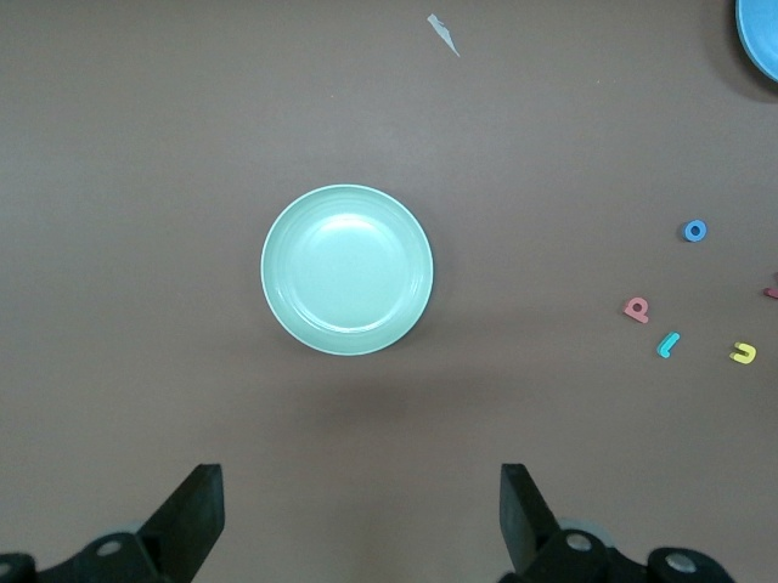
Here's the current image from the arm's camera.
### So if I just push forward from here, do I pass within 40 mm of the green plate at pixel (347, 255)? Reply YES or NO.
NO

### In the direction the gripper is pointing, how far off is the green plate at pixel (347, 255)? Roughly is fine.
0.40 m

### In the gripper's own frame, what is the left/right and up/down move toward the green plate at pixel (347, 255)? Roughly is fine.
left: 0.04 m, up: 0.08 m

